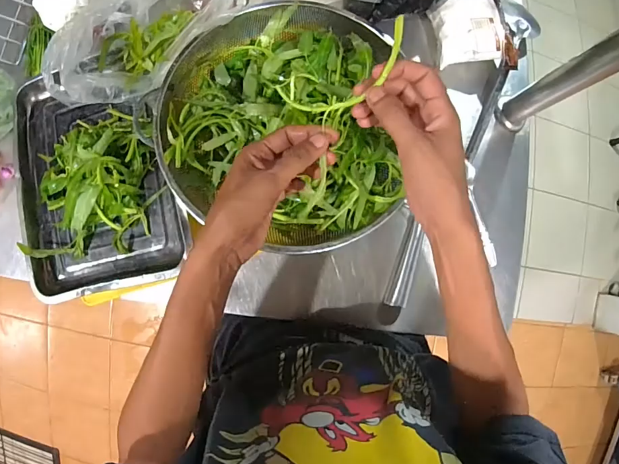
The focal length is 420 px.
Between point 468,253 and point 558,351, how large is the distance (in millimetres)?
1488

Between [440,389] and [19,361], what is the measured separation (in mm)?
1701

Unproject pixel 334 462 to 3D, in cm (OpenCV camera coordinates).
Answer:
(2.0, 16.7, 26.6)

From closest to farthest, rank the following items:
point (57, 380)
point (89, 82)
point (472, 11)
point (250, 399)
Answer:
point (250, 399) < point (89, 82) < point (472, 11) < point (57, 380)

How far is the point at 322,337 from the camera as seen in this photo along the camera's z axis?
18.99 inches

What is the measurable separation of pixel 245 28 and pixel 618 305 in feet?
5.339

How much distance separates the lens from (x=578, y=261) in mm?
1437

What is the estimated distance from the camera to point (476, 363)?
33.1cm

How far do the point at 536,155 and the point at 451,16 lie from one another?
3.855 feet

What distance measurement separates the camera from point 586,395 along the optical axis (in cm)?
144.6

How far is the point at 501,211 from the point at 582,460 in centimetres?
175.1

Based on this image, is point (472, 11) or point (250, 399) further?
point (472, 11)

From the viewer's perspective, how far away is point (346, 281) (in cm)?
55.1

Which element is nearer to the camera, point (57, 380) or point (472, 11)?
point (472, 11)

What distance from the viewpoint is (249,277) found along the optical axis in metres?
0.547

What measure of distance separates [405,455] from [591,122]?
1817mm

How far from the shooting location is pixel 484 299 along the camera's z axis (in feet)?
1.053

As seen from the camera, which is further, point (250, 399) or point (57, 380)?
point (57, 380)

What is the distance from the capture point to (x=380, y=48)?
46.9 centimetres

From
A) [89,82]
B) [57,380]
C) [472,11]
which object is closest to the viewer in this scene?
[89,82]

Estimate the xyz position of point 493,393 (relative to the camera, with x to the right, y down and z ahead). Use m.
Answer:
(0.170, 0.143, 0.329)

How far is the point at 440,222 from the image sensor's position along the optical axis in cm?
31.3

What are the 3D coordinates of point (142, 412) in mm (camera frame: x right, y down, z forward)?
(-153, 163, 330)
